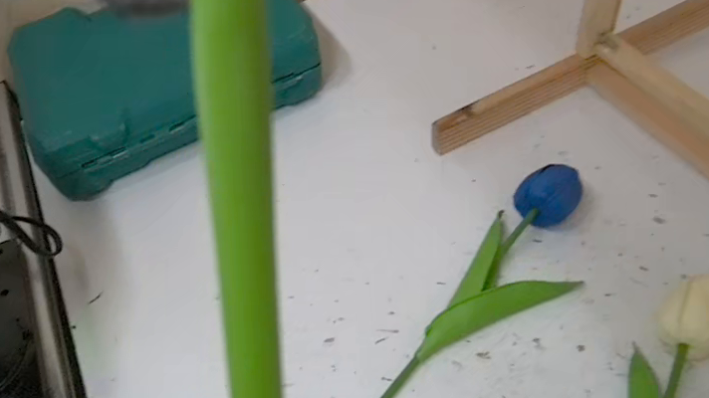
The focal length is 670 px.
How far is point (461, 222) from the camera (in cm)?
45.5
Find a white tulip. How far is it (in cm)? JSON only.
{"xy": [701, 312], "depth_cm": 36.4}
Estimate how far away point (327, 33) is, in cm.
60.9
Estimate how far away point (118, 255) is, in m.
0.496
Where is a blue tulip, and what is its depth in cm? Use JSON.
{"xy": [549, 196], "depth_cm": 42.2}
